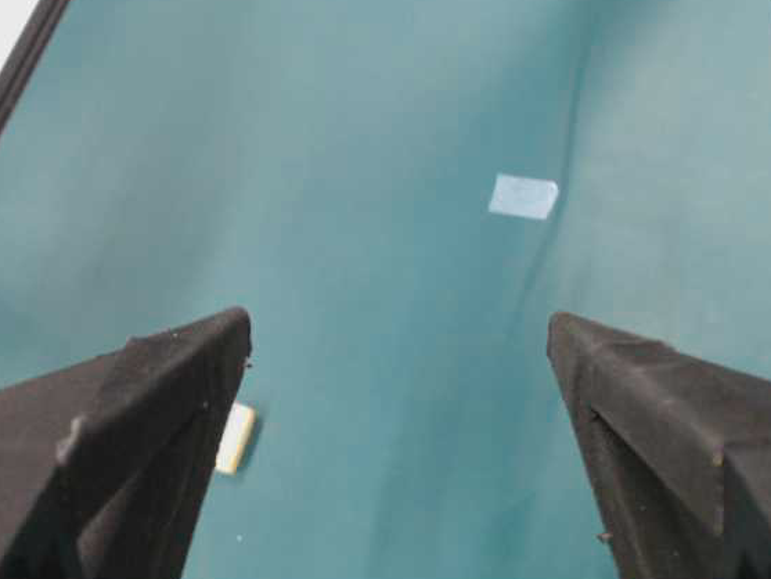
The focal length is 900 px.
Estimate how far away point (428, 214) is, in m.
0.37
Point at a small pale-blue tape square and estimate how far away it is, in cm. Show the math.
Pixel: (523, 198)
Endpoints: (493, 192), (555, 202)
Apparent size = √((555 − 493)² + (202 − 192)²) = 63 px
Physical size ≈ 2.7 cm
Depth = focal length × physical size / apparent size = 900 × 2.7 / 63 = 38.6 cm
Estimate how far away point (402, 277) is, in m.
0.36
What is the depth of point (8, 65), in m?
0.38
